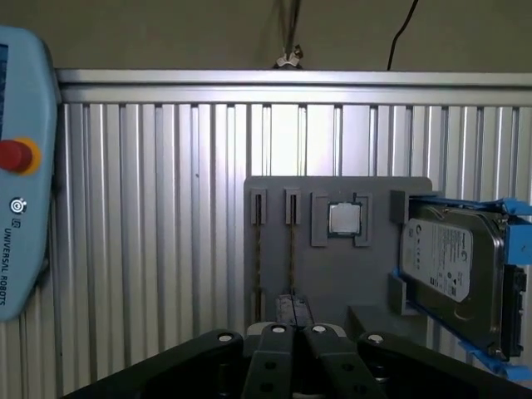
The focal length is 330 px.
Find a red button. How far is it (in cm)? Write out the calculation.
Pixel: (15, 154)
Edge pixels: (16, 141), (16, 171)
Span in pixels = 171 - 141 = 30 px
True span ≈ 2.8 cm
Depth = focal length * true span / span in pixels = 330 * 2.8 / 30 = 30.8 cm
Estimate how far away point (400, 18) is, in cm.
105.1
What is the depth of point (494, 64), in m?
1.032
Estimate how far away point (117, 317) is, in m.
0.370
